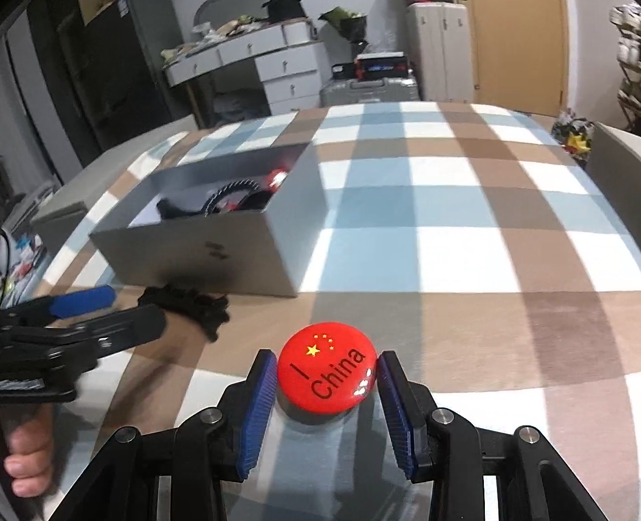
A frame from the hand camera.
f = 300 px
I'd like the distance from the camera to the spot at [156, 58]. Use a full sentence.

From the look of it, the spot at [156, 58] is 56 inches from the camera.

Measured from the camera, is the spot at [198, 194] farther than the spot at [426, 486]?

yes

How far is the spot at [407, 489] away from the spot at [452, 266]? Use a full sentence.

The distance separating the spot at [407, 489] and the spot at [452, 266] is roughly 5 inches.

